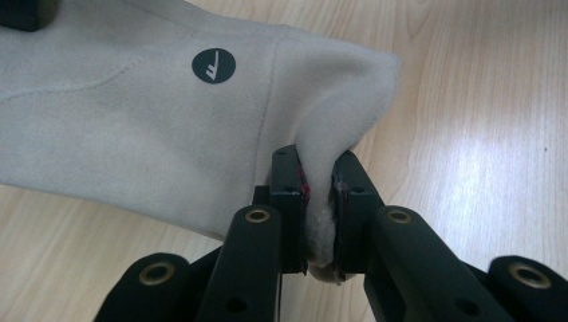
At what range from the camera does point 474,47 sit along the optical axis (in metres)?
0.187

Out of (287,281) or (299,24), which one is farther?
(299,24)

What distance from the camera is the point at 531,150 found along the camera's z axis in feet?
0.523

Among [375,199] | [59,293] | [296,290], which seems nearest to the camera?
[375,199]

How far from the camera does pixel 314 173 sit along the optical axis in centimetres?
9.5

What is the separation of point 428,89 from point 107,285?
242mm

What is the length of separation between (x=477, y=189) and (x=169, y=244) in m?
0.186

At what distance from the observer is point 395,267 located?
5.9cm

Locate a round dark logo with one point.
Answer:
(213, 65)

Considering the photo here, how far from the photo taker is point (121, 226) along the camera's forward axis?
0.200m

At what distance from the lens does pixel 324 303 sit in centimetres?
15.6

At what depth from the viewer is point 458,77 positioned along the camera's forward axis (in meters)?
0.183

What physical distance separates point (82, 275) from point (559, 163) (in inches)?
11.60

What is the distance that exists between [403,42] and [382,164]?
91 mm

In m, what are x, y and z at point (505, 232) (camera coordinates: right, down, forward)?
(0.114, 0.037, 0.149)

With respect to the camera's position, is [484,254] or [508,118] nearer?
[484,254]

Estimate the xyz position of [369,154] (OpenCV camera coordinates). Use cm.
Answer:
(5.2, -0.4, 17.9)

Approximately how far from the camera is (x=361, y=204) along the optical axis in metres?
0.075
